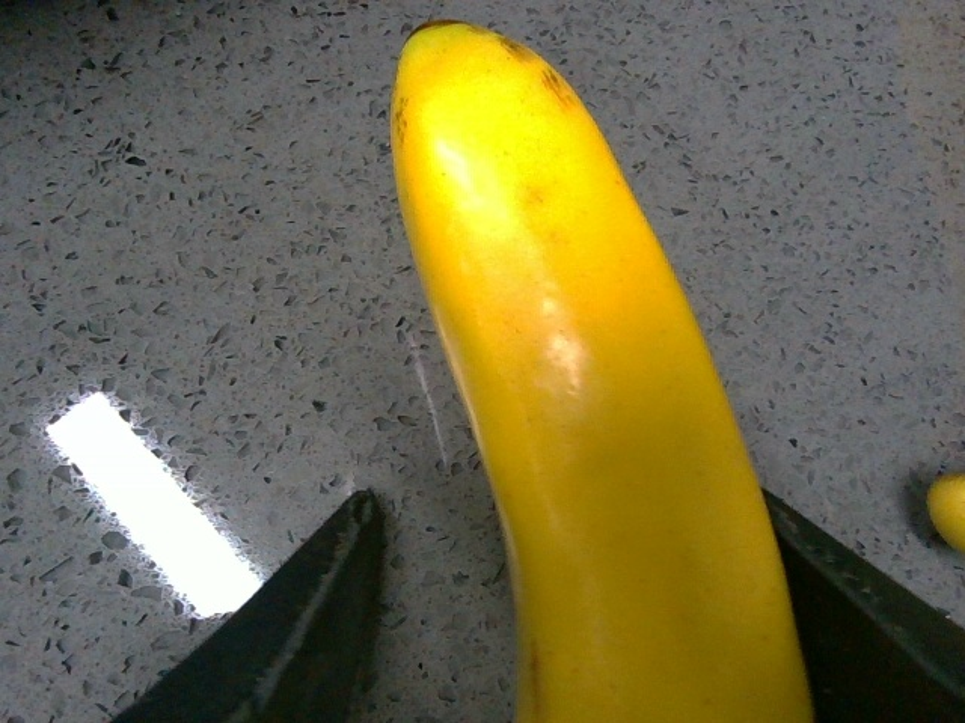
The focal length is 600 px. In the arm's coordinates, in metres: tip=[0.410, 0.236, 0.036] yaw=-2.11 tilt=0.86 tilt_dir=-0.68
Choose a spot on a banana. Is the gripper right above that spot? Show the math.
Banana: at (558, 302)
Spot straight below the gripper: (530, 503)
Gap right in the picture ≈ -0.005 m, after correcting for the viewing angle (in raw pixels, the point is right of the landing spot)
Gap up in the picture ≈ 0.022 m
Picture right, in the arm's axes = (cos(yaw), sin(yaw)) = (cos(-2.11), sin(-2.11)) = (-0.513, -0.858)
Picture up, in the arm's axes = (-sin(yaw), cos(yaw)) = (0.858, -0.513)
Move = gap right × picture right + gap up × picture up = -0.005 × (-0.513, -0.858) + 0.022 × (0.858, -0.513) = (0.021, -0.007) m
Target = tip + move = (0.410, 0.236) + (0.021, -0.007) = (0.431, 0.229) m
Length of the move = √(0.021² + (-0.007)²) = 0.022 m
Lined up (within 0.02 m)? 0.022 ≥ 0.02, so no
